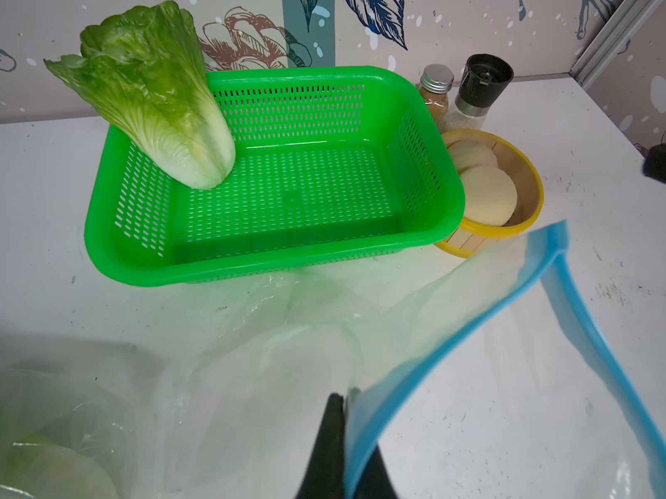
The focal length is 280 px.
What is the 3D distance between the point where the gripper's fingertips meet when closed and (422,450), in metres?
0.249

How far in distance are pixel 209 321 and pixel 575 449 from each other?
0.413 metres

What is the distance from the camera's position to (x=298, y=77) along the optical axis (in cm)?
37.7

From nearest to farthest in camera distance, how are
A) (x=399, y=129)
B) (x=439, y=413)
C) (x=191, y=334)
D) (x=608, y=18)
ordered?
(x=439, y=413) → (x=191, y=334) → (x=399, y=129) → (x=608, y=18)

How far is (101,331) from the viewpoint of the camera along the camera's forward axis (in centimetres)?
31.5

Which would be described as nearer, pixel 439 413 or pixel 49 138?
pixel 439 413

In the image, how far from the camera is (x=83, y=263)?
0.347m

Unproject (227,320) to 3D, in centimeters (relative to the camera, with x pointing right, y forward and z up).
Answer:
(-12.1, 32.7, -7.6)

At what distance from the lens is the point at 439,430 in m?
0.291

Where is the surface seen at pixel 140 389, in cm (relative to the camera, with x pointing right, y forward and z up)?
(-19.5, 29.3, -13.3)

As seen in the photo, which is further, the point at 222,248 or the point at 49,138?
the point at 49,138

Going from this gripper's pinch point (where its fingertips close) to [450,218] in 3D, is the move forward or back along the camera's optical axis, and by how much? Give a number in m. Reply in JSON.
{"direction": "forward", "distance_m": 0.194}

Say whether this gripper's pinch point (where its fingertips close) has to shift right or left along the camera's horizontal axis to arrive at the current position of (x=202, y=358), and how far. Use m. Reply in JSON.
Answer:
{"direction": "left", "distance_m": 0.144}

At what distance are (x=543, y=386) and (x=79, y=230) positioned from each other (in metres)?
0.589

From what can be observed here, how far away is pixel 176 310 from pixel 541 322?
444 mm

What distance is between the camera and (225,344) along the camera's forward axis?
31.6 centimetres

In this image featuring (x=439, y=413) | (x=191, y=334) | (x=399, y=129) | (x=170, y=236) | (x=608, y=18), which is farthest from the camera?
(x=608, y=18)

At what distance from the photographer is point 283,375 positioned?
30.6cm

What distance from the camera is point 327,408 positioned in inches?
3.37

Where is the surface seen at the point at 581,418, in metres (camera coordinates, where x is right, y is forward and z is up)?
(0.273, 0.303, -0.173)

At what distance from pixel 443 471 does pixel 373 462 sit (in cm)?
28.0

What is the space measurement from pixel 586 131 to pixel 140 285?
2.424 ft

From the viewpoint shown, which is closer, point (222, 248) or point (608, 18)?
point (222, 248)

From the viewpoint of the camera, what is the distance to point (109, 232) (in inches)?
10.56

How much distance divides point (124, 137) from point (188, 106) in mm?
81

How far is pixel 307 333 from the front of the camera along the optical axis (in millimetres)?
326

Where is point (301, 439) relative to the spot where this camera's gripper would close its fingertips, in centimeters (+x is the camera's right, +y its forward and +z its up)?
(-3.3, 18.5, -12.7)
